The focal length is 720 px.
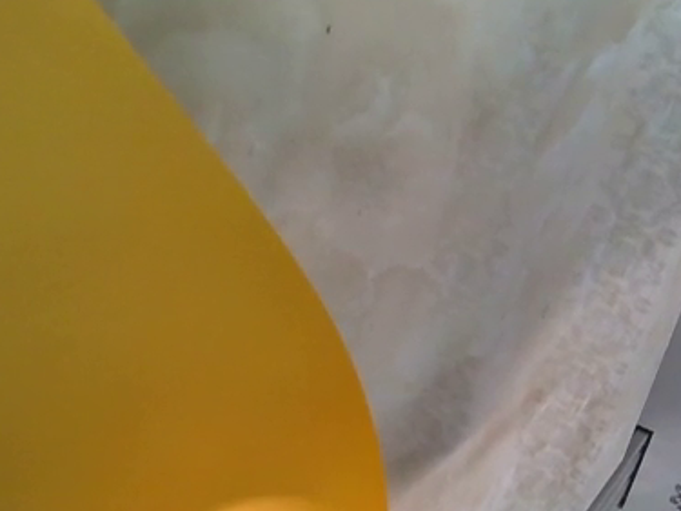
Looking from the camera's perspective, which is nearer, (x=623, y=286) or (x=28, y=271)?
(x=28, y=271)

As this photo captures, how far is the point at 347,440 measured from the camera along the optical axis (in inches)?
4.63

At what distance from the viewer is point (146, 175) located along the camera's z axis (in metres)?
0.072

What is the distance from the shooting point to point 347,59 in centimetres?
9.3

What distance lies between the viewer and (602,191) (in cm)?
20.5

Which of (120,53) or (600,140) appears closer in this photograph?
(120,53)

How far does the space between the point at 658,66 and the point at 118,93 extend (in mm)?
183

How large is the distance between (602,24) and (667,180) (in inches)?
5.28

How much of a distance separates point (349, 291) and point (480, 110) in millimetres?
41

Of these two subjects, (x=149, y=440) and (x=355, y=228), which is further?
(x=355, y=228)

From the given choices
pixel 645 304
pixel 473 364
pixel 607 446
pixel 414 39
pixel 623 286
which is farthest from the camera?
pixel 607 446

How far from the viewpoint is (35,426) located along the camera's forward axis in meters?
0.069

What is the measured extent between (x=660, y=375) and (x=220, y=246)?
569mm

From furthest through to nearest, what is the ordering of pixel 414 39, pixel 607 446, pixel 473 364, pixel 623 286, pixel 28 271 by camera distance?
1. pixel 607 446
2. pixel 623 286
3. pixel 473 364
4. pixel 414 39
5. pixel 28 271

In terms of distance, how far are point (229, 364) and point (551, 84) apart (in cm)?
9.5

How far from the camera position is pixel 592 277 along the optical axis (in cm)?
23.3

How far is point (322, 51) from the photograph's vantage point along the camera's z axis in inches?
3.49

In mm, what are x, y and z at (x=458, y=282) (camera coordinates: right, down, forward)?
(24, 6, 145)

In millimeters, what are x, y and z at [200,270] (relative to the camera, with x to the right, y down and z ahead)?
(-16, 2, 81)

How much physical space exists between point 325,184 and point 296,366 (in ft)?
0.085

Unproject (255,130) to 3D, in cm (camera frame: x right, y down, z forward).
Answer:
(-1.0, -1.4, 8.4)

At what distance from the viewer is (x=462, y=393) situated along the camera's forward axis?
17.1 centimetres

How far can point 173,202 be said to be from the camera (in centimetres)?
7.5
